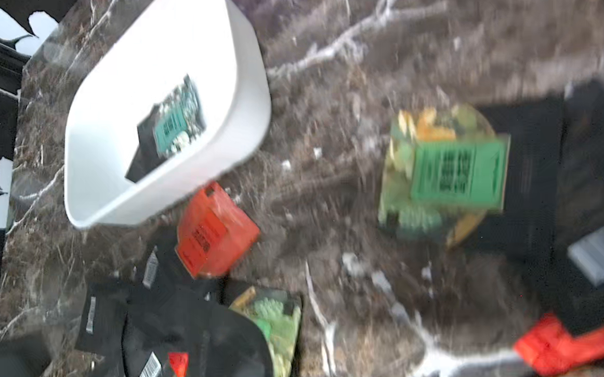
farther from lens, the point at (91, 138) or the point at (201, 292):
point at (91, 138)
closer to viewer the point at (568, 67) vs the point at (307, 304):
point at (568, 67)
the point at (110, 196) distance from lens (inches):
14.4
